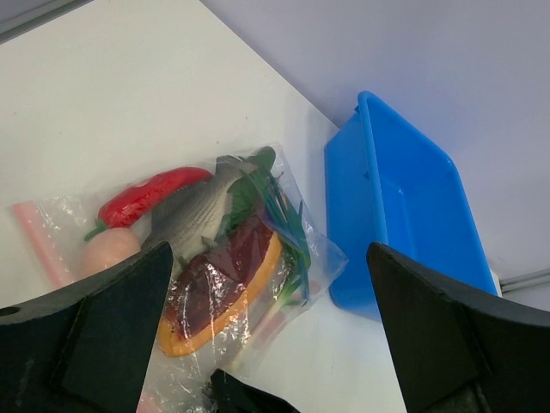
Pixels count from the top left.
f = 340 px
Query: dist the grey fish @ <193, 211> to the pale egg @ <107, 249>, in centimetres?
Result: 9.8 cm
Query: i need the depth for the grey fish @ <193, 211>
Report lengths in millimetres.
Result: 363 mm
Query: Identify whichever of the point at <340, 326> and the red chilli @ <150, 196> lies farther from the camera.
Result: the point at <340, 326>
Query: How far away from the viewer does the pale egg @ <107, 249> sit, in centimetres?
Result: 29.3 cm
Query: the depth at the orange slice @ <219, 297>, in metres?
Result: 0.329 m
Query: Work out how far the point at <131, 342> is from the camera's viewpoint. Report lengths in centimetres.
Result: 10.8 cm
